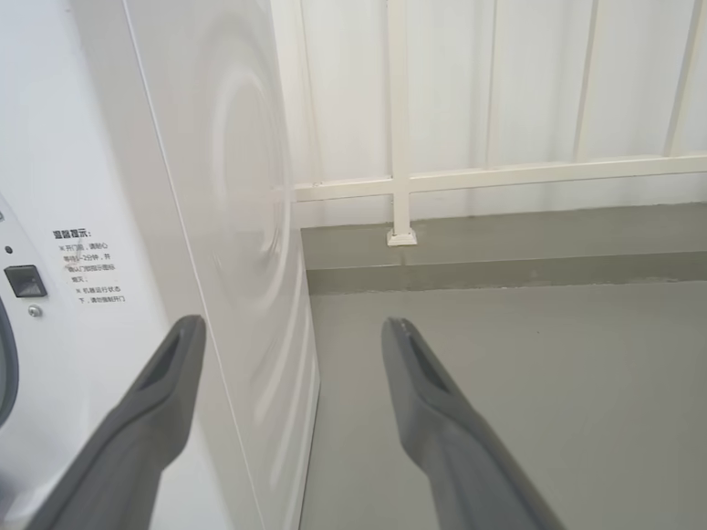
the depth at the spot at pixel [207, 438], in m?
Depth: 0.283m.
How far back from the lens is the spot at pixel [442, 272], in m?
It's roughly 1.048m from the lens.
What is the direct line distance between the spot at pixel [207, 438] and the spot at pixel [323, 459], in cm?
Around 43.0cm.
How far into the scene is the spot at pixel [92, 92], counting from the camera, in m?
Roughly 0.185m.
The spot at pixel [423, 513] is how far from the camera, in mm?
Roughly 579mm.
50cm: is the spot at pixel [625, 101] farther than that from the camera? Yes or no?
Yes.
